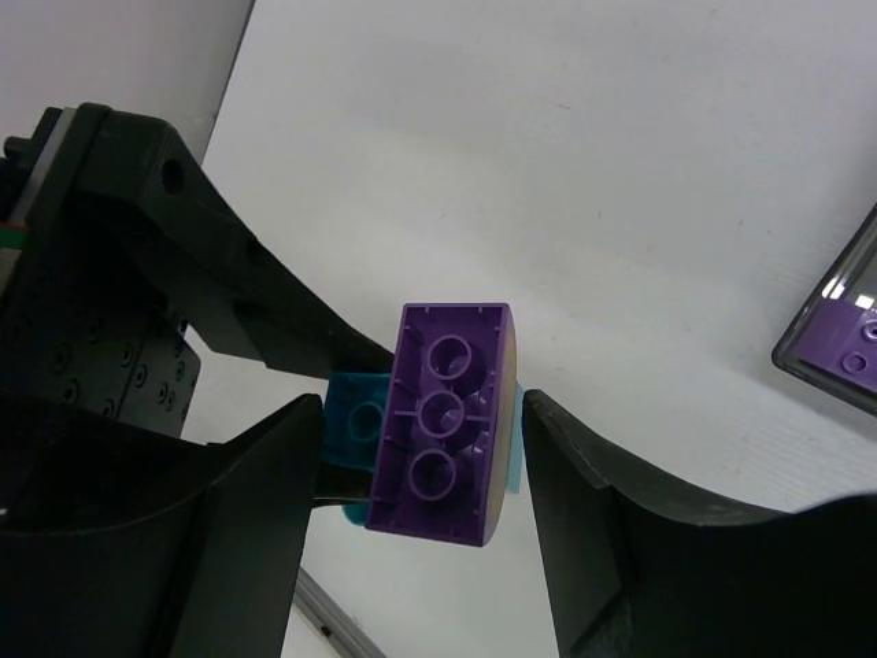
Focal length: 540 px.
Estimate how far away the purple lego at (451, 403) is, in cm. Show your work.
True size ≈ 6.3 cm
Edge pixels: (430, 537), (467, 304)
Apparent size = √((467 - 430)² + (537 - 304)²) = 236 px
Distance = focal length × true size / apparent size = 540 × 6.3 / 236 = 14.4 cm
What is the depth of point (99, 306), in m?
0.121
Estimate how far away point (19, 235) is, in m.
0.097
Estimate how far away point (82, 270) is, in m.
0.112
